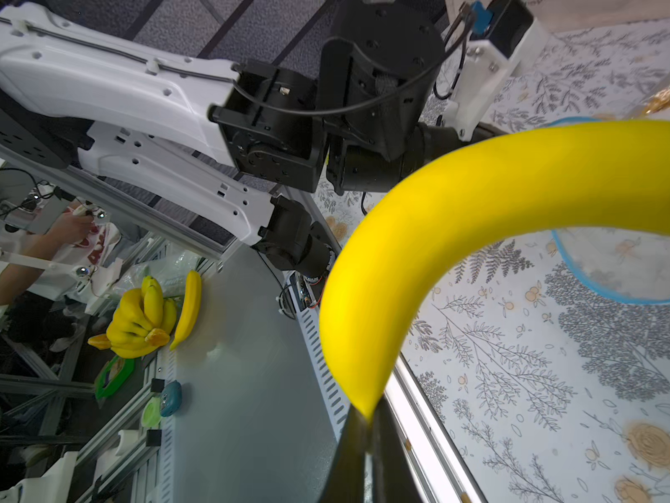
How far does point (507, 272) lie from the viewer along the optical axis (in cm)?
32.4

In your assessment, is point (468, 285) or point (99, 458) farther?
point (99, 458)

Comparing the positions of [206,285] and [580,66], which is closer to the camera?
[580,66]

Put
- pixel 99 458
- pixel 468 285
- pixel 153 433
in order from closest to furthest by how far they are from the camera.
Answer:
1. pixel 468 285
2. pixel 153 433
3. pixel 99 458

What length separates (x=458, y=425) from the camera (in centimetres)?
29.0

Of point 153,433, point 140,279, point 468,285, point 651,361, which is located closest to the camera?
point 651,361

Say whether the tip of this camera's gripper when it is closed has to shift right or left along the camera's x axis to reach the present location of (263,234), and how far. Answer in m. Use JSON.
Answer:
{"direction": "left", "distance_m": 0.105}

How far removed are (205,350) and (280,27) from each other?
62.8 centimetres

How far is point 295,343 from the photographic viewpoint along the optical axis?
47.9 cm

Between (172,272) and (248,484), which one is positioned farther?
(172,272)

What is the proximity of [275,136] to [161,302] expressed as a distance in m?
0.627

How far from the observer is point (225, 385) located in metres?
0.538

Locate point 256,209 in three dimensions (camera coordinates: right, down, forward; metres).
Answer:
(-0.101, -0.051, 0.386)

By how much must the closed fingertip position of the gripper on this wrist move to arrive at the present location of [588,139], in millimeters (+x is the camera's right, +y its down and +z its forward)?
(48, -75, -35)

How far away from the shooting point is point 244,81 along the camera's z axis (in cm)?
22.9

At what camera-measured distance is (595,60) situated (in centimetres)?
37.2

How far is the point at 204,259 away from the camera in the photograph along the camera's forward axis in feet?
2.611

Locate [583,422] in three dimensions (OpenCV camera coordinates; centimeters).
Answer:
(22.6, 14.5, 23.1)

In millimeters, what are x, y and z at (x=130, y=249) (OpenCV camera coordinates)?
(-757, -7, 1138)

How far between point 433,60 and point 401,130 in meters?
0.044

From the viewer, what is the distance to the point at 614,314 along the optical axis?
0.248m

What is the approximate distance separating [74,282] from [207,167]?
1020 mm

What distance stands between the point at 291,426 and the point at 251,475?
8.9cm

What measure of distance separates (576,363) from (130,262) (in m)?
1.280

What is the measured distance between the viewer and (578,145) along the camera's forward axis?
6.0cm

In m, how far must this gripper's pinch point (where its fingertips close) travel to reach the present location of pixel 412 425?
0.275

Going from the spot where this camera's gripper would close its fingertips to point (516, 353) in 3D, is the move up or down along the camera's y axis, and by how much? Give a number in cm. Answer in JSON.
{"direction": "down", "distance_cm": 5.1}
